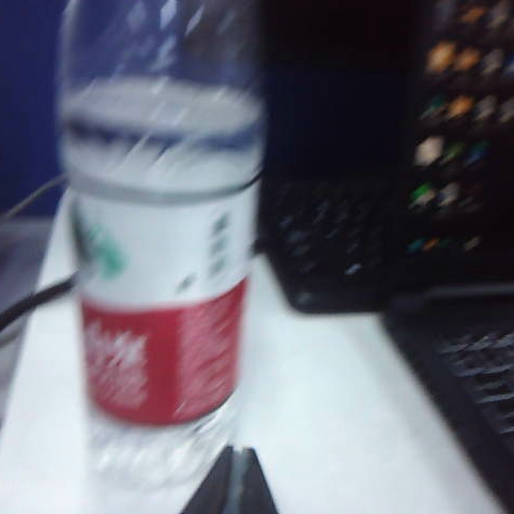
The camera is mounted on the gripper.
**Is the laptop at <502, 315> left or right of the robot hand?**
right

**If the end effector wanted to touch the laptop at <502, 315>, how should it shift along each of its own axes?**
right: 141 mm / down: 98 mm / forward: 183 mm

